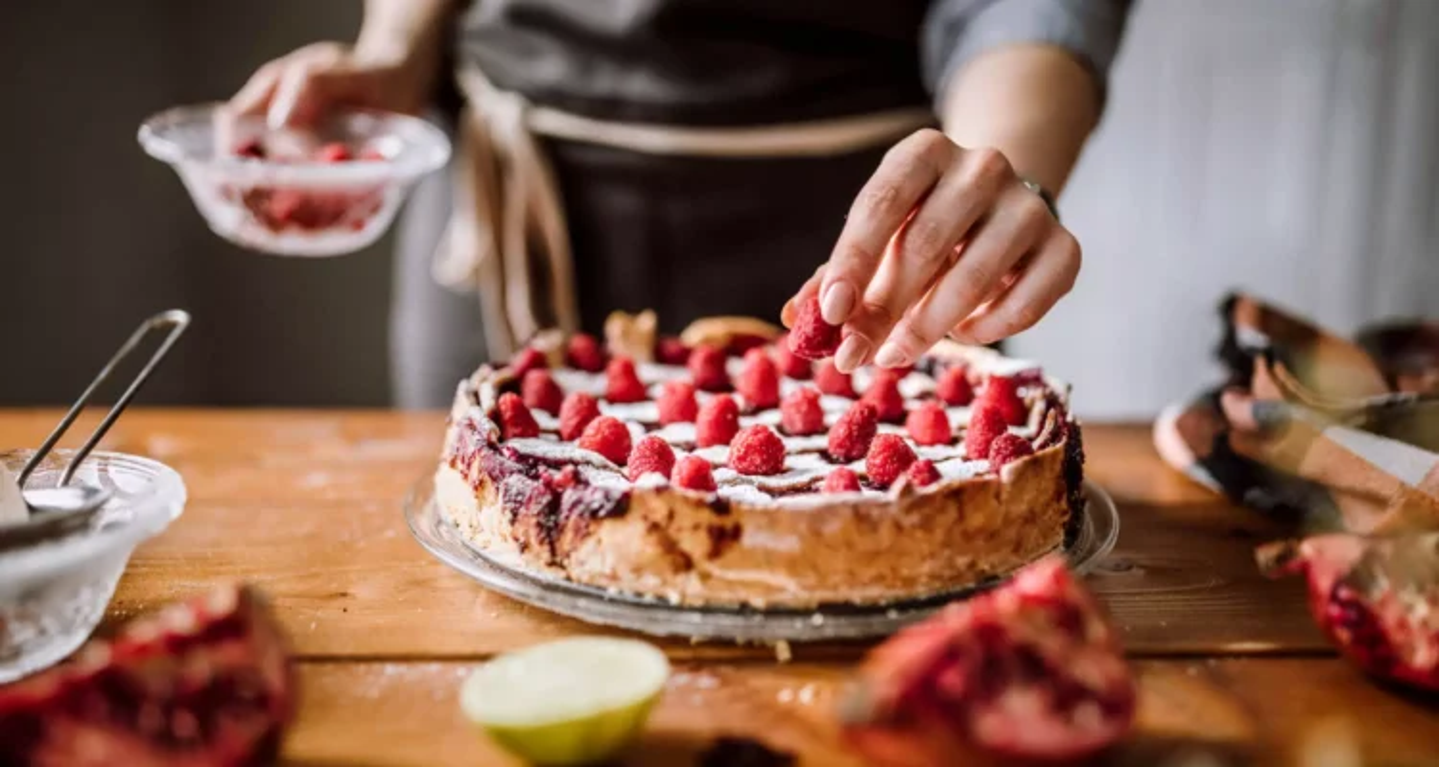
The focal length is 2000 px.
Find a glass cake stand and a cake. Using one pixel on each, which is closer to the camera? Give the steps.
Glass cake stand: pixel (722, 622), depth ≈ 70.4 cm
Cake: pixel (770, 478), depth ≈ 78.7 cm
Depths: 70.4 < 78.7
Answer: glass cake stand
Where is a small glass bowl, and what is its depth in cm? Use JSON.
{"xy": [296, 177], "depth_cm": 93.9}
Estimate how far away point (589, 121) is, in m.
1.08
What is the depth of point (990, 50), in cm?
94.5
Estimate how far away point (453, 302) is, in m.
1.20
